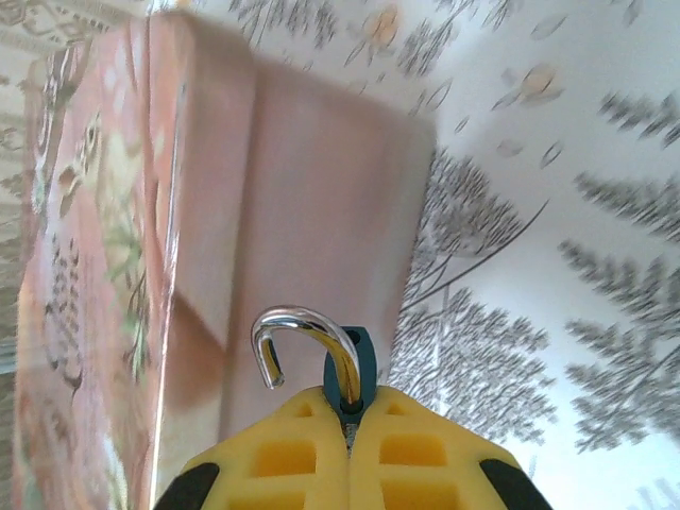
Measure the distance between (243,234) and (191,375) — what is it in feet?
0.106

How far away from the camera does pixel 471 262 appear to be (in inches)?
5.11

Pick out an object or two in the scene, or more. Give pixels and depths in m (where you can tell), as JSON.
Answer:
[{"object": "pink tin", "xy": [307, 202]}, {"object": "padlock", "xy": [352, 374], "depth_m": 0.082}, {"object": "shackle", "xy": [303, 325], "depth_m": 0.079}]

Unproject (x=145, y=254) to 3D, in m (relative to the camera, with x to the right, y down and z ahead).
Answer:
(-0.042, 0.000, 0.087)

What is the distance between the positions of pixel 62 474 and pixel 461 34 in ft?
0.683

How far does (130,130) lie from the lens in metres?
0.091

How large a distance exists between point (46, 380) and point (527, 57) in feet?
0.679

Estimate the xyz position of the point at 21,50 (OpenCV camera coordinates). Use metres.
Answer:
(-0.264, -0.167, 0.337)

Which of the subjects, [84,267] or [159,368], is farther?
[84,267]

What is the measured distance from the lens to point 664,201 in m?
0.096

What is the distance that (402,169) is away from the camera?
0.129 m

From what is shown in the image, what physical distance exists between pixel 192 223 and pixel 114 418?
6.2cm

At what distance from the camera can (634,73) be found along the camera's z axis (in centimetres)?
10.0

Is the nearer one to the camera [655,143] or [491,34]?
[655,143]

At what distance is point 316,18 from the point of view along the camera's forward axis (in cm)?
18.0

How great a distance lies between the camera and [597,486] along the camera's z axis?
0.347 ft

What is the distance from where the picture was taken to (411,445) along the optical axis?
0.235ft
